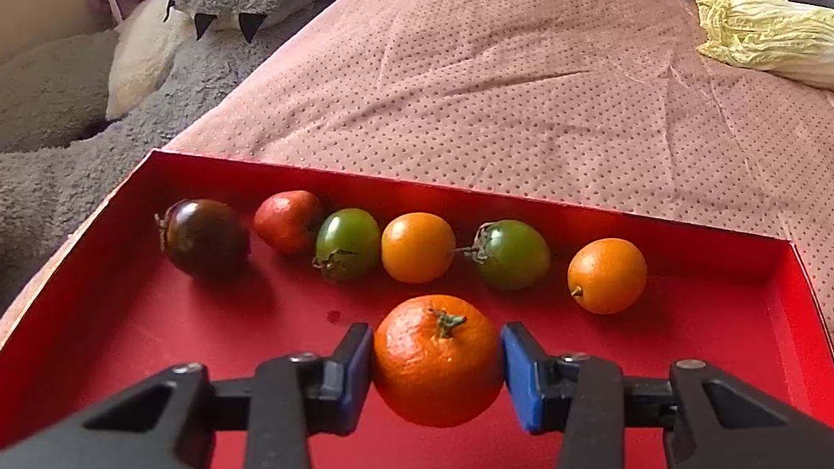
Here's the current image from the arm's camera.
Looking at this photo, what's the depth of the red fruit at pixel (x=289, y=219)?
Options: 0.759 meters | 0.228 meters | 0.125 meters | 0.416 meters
0.228 meters
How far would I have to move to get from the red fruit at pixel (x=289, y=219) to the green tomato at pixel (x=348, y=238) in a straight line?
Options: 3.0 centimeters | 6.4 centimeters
3.0 centimeters
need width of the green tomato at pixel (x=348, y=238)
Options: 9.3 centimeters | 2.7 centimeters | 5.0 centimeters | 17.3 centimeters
2.7 centimeters
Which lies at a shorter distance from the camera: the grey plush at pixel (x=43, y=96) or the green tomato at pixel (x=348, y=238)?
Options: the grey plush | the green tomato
the green tomato
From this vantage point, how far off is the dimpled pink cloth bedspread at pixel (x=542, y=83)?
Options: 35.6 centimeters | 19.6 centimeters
35.6 centimeters
